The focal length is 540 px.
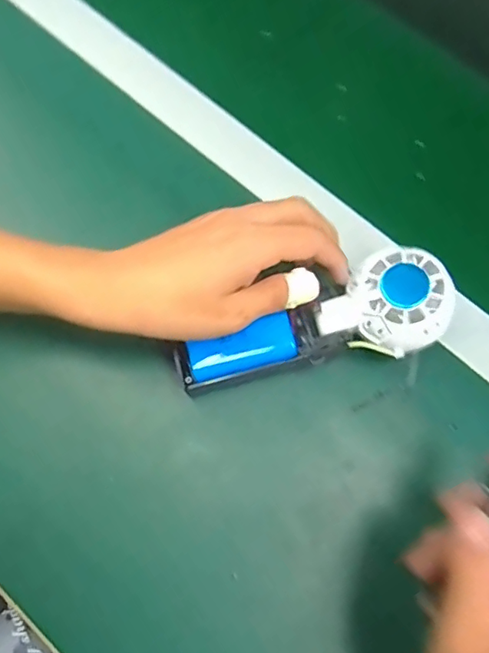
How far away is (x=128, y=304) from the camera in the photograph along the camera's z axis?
0.960 ft

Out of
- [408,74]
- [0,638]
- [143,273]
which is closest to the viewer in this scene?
[143,273]

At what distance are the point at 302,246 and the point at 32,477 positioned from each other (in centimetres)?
31.4

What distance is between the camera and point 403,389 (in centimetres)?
35.3

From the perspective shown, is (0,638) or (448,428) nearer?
(448,428)

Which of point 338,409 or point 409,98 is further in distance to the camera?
point 409,98

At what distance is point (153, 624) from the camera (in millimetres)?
417

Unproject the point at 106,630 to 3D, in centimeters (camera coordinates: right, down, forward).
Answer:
(-10.9, 24.0, 42.0)

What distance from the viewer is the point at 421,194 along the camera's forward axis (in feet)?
1.63

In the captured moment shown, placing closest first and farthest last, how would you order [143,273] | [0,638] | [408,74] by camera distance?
[143,273] → [0,638] → [408,74]

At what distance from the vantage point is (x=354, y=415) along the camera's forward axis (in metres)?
0.35

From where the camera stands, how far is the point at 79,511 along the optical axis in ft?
1.50

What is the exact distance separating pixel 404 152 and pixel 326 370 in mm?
244

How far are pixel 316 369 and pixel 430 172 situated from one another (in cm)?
24.8

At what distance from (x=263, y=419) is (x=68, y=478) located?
0.21m

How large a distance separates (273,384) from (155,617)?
0.22 metres

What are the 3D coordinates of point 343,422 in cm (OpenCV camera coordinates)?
(6.5, 6.3, 34.9)

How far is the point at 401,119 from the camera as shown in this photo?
0.47 m

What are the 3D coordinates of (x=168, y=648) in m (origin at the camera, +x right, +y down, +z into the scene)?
(-0.058, 0.244, 0.403)

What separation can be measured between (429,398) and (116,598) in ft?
0.97

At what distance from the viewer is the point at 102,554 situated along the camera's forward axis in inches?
17.60

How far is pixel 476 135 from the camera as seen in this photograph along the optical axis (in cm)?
48.2

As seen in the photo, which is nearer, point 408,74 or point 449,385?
point 449,385
